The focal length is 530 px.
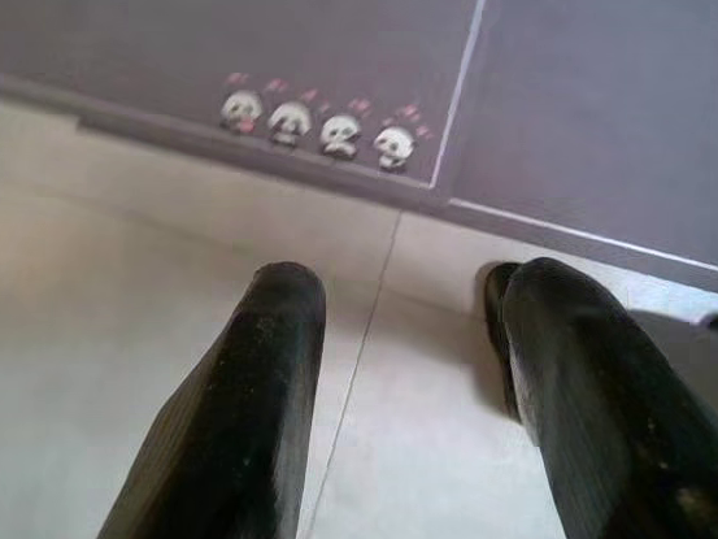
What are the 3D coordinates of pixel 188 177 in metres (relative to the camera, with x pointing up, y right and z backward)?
(0.118, -0.216, -0.682)

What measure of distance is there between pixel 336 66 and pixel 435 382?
404 mm

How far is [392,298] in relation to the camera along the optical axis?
25.52 inches

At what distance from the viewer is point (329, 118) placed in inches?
25.55

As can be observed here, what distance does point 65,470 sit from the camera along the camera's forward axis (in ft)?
2.36

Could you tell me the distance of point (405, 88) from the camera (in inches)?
25.07

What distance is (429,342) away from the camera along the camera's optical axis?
2.112ft

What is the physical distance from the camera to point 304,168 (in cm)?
65.6

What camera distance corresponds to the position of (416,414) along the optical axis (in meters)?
0.65

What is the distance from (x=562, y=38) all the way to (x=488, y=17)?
0.302 feet

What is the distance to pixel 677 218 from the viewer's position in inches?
23.93

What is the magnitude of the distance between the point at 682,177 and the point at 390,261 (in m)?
0.36

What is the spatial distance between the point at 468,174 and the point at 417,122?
0.09 metres

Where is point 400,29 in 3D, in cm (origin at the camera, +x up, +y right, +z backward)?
(29.3, 5.1, -63.7)

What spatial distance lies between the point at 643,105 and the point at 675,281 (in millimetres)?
212

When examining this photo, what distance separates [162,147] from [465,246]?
0.40m

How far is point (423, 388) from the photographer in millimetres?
646

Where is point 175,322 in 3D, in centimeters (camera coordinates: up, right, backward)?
(-6.8, -23.4, -68.9)
